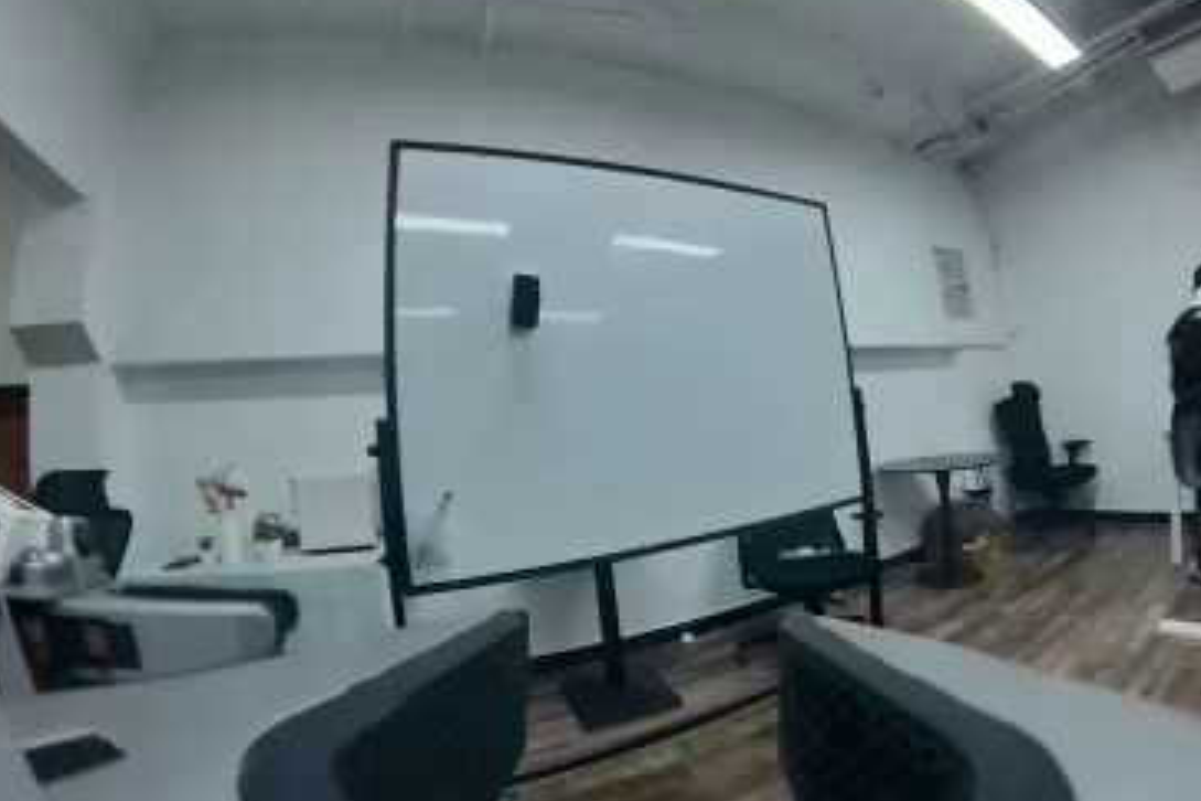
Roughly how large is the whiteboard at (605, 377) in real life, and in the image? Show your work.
True span ≈ 93.0 cm
Edge pixels: (573, 161), (632, 558)
Span in pixels = sqrt((632 - 573)^2 + (558 - 161)^2) = 401 px
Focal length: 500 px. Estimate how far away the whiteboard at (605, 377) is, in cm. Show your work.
Distance from the camera = focal length * true span / span in pixels = 500 * 93.0 / 401 = 116.0 cm
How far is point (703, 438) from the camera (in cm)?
118.3
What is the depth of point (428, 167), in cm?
99.4
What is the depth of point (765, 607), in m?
2.708
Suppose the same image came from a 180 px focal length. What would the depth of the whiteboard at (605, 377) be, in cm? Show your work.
Distance from the camera = focal length * true span / span in pixels = 180 * 93.0 / 401 = 41.7 cm
